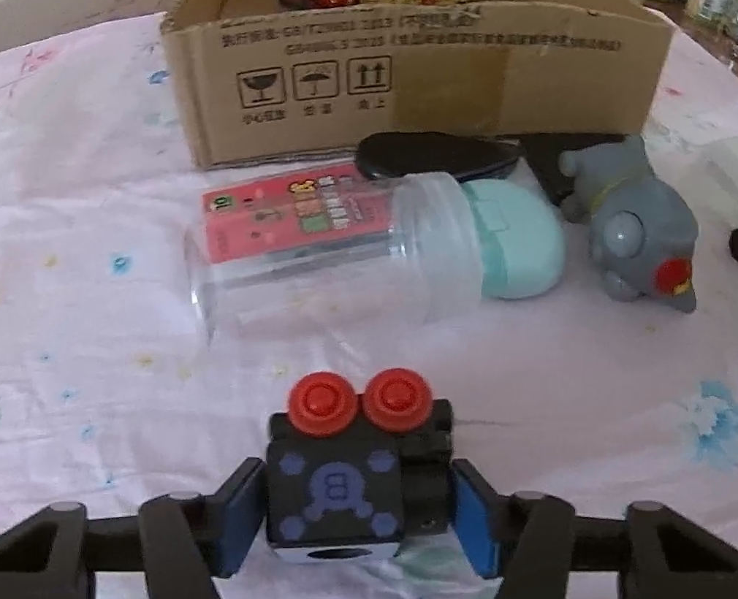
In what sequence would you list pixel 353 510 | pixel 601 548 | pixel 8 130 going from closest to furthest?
pixel 601 548
pixel 353 510
pixel 8 130

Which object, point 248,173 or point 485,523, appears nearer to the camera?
point 485,523

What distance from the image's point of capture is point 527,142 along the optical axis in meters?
0.27

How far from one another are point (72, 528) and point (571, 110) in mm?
278

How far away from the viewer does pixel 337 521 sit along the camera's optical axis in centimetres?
12.2

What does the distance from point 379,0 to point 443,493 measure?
348 millimetres

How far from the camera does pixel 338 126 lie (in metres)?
0.25

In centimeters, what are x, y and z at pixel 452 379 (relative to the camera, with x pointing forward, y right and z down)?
(18.3, 2.9, 2.7)

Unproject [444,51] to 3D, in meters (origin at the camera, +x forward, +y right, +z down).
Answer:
(0.225, 0.034, -0.112)

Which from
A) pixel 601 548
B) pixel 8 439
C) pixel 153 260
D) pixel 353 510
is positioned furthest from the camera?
pixel 153 260

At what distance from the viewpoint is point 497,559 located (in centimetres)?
9.8

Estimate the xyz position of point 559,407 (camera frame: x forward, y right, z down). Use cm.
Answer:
(17.7, 6.6, 3.6)

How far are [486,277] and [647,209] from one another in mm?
66

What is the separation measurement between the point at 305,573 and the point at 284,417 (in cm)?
4.7

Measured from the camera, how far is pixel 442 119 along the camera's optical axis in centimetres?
25.4

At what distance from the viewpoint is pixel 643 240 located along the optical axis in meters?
0.18

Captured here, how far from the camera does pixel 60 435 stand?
165 millimetres

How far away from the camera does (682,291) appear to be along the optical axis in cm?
18.4

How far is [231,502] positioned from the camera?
10.6 cm

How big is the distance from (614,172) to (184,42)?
18.4 centimetres

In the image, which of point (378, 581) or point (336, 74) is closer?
point (378, 581)

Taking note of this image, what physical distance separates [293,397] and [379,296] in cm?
7.6

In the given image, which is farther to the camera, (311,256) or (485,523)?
(311,256)
